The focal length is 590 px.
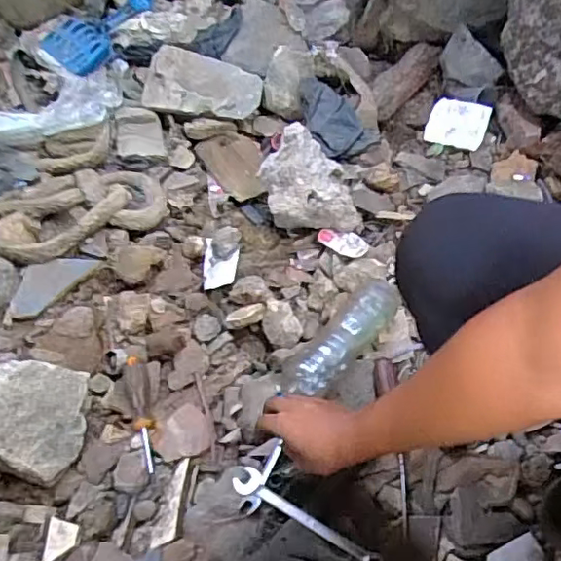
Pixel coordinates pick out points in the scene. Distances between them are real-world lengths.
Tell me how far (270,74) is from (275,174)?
0.939 ft

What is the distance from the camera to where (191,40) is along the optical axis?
1108 mm

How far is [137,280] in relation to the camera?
2.824ft

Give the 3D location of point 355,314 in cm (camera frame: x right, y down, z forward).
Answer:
(9.9, 4.4, 75.6)

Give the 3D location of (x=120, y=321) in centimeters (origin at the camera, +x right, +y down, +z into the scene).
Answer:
(-21.5, 5.7, 83.8)

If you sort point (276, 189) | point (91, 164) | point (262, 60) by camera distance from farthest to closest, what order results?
point (262, 60) > point (91, 164) > point (276, 189)

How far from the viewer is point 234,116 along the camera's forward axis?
1.038 meters

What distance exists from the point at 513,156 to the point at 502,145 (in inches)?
1.42

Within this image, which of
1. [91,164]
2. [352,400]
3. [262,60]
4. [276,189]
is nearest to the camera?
[352,400]

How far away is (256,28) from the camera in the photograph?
1117mm

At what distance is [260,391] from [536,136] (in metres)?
0.603

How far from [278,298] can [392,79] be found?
1.561ft

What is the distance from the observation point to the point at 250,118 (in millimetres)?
1040

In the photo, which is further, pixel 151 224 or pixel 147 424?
pixel 151 224

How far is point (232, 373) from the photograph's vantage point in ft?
2.629

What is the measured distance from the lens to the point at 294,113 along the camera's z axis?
3.377 feet

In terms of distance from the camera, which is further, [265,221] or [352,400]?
[265,221]

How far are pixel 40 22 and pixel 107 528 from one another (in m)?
0.849

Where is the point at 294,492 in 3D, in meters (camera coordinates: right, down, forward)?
(0.018, 0.244, 0.672)

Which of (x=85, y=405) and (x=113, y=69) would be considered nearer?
(x=85, y=405)

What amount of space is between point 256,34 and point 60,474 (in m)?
0.812

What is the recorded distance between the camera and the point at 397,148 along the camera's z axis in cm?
97.9

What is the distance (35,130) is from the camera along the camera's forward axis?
996 millimetres
